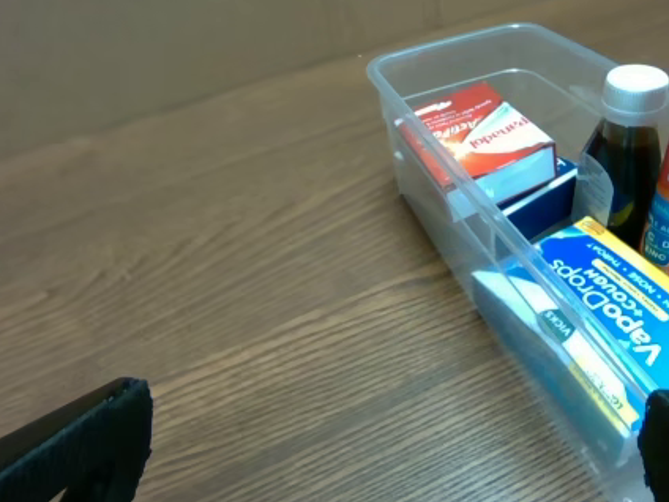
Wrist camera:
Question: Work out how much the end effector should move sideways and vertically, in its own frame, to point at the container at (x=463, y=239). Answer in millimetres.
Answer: 37 millimeters to the right, 58 millimeters down

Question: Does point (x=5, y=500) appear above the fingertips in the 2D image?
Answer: no

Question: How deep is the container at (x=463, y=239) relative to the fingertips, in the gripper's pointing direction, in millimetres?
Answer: around 179 millimeters

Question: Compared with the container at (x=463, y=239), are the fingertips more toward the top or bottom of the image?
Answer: bottom

